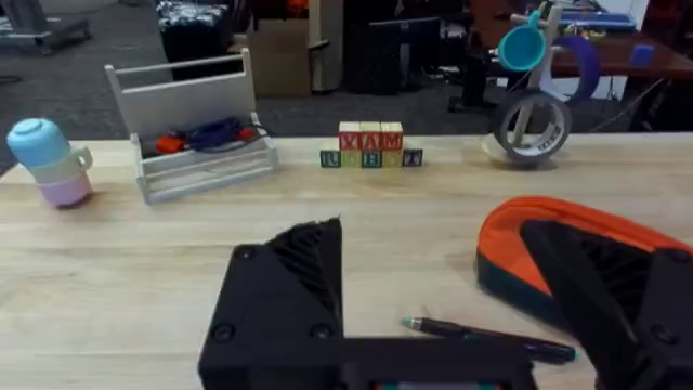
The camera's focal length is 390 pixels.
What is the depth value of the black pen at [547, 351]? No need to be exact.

33 cm

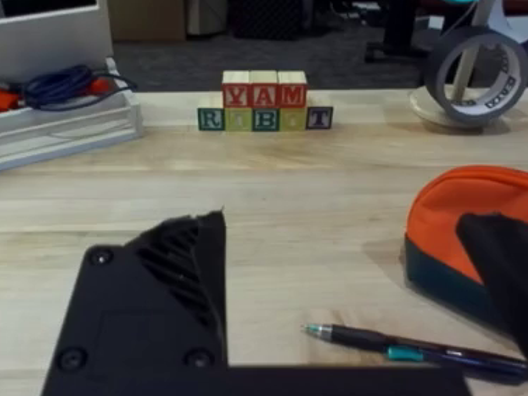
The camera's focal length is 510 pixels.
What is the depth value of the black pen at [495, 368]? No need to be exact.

32 cm

